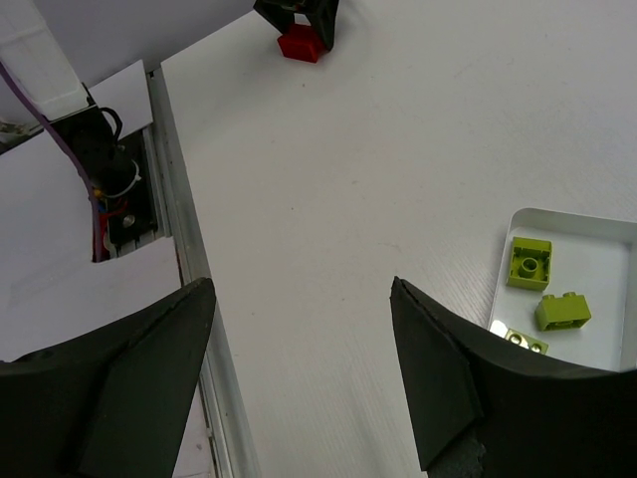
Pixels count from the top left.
How far from the camera would you say the spot at (x=138, y=379) is?
Answer:
Around 0.087 m.
How long would a straight line from the spot at (x=8, y=232) to the spot at (x=461, y=92) be?
Answer:
Around 0.719 m.
Depth check: is the spot at (x=222, y=200) in front of the spot at (x=419, y=419) from the camera's point of view? Reply YES or NO.
Answer:
NO.
Camera-to-spot at (x=8, y=232) range?
Answer:
Around 0.629 m.
What's the camera's distance to the spot at (x=461, y=92)?
Answer:
Around 0.477 m.
I want the one farther from the camera, the spot at (x=534, y=168) or the spot at (x=428, y=433).
Answer:
The spot at (x=534, y=168).
Measure the straight-line distance from the spot at (x=428, y=433) to the spot at (x=138, y=379).
Answer:
Around 0.074 m.
